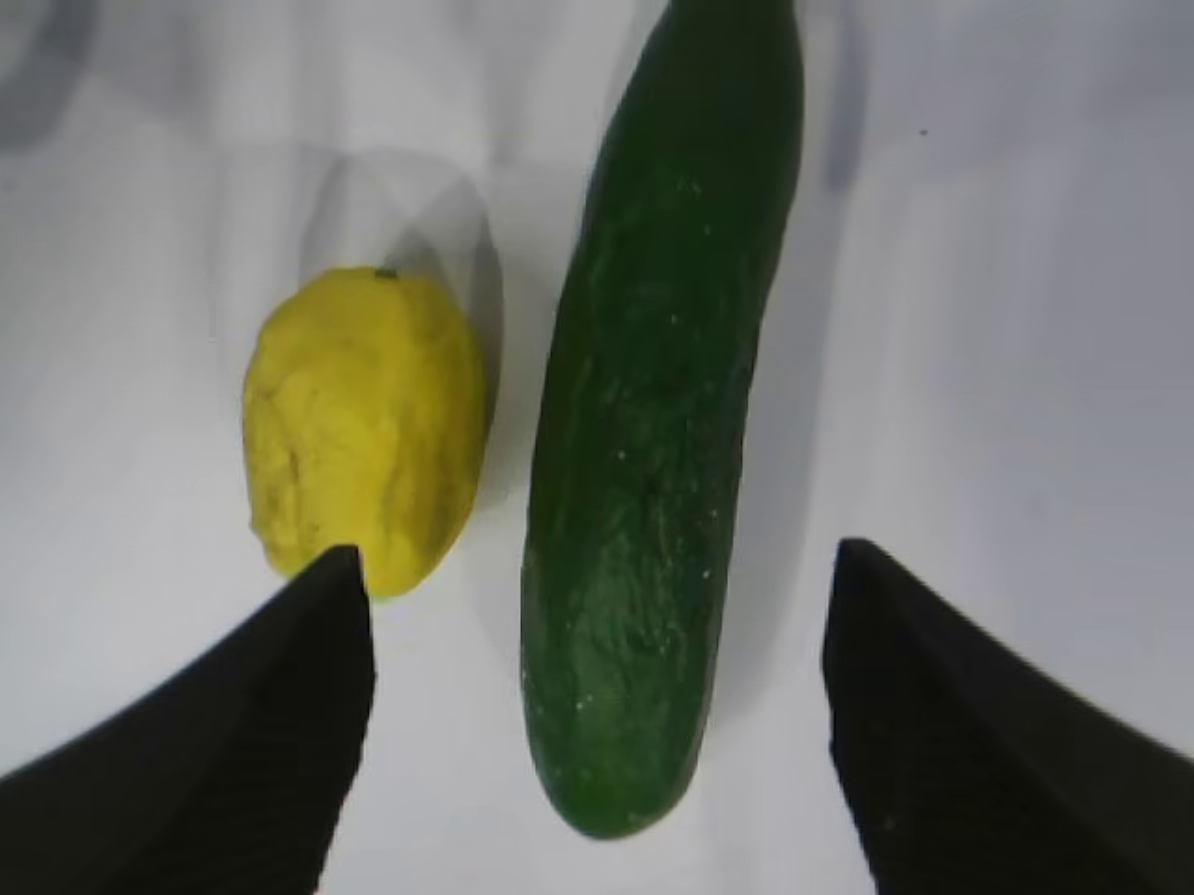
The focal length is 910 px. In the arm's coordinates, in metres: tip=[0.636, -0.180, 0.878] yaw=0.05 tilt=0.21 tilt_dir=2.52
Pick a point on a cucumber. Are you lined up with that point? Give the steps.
Cucumber: pixel (653, 468)
Spot straight below the gripper: (628, 486)
Offset right in the image ≈ 0.004 m
Offset up in the image ≈ 0.004 m
Image right, in the arm's axes = (cos(yaw), sin(yaw)) = (cos(0.05), sin(0.05)) = (0.999, 0.050)
Image up, in the arm's axes = (-sin(yaw), cos(yaw)) = (-0.050, 0.999)
Move = offset right × image right + offset up × image up = 0.004 × (0.999, 0.050) + 0.004 × (-0.050, 0.999) = (0.004, 0.004) m
New position = tip + move = (0.636, -0.180) + (0.004, 0.004) = (0.640, -0.176) m
Distance to move = √(0.004² + 0.004²) = 0.006 m
Lined up (within 0.02 m)? 0.006 < 0.02, so yes
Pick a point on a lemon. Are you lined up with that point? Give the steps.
Lemon: pixel (364, 429)
Spot straight below the gripper: (628, 486)
Offset right in the image ≈ -0.048 m
Offset up in the image ≈ 0.009 m
Image right, in the arm's axes = (cos(yaw), sin(yaw)) = (cos(0.05), sin(0.05)) = (0.999, 0.050)
Image up, in the arm's axes = (-sin(yaw), cos(yaw)) = (-0.050, 0.999)
Move = offset right × image right + offset up × image up = -0.048 × (0.999, 0.050) + 0.009 × (-0.050, 0.999) = (-0.048, 0.007) m
New position = tip + move = (0.636, -0.180) + (-0.048, 0.007) = (0.588, -0.173) m
Distance to move = √((-0.048)² + 0.007²) = 0.049 m
Lined up (within 0.02 m)? 0.049 ≥ 0.02, so no
